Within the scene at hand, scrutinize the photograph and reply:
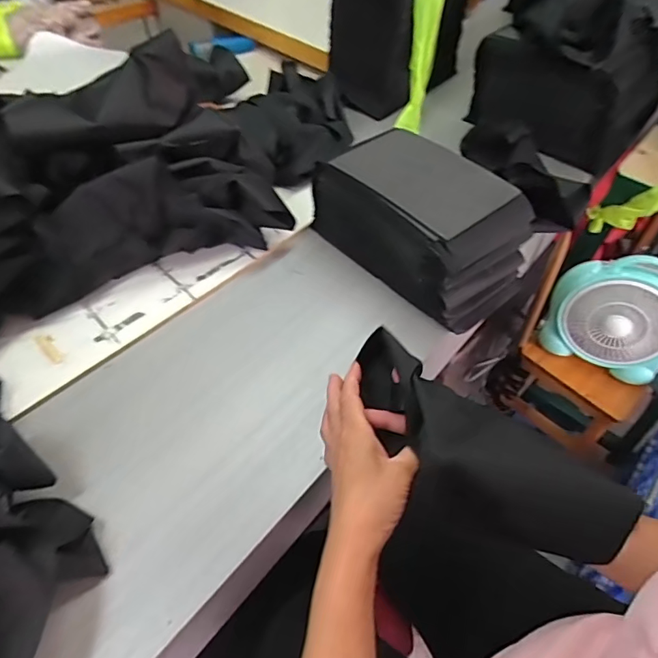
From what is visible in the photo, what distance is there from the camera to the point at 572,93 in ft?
2.647

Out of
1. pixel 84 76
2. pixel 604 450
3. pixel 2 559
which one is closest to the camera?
pixel 2 559

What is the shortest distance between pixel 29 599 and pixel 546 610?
54.6 centimetres

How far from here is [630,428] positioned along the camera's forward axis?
1.212 metres

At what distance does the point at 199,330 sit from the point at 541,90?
70.9 cm

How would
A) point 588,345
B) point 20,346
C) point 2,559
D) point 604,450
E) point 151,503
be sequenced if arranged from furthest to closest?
point 604,450, point 588,345, point 20,346, point 151,503, point 2,559

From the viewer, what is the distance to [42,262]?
0.609 meters

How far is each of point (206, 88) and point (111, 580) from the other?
2.866 ft

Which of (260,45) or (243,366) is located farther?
(260,45)

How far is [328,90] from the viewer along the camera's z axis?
90.0 cm

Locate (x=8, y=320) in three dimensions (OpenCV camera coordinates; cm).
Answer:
(-41.1, -1.0, 61.8)

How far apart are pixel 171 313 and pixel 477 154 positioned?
0.609 metres

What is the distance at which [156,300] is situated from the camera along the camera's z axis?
26.05 inches

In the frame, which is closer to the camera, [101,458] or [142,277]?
[101,458]

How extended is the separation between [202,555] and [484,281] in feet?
1.540

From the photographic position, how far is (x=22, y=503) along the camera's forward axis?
0.477 meters

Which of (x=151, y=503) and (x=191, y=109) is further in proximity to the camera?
(x=191, y=109)

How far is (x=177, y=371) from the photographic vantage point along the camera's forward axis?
2.051 feet

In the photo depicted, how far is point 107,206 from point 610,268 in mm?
823

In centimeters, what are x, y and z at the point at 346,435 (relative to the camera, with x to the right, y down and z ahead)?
(1.5, 9.0, 40.6)

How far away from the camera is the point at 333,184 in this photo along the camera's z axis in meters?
0.694

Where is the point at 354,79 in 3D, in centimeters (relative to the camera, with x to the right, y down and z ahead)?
(4.8, -47.4, 91.5)

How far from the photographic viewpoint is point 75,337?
2.035 feet
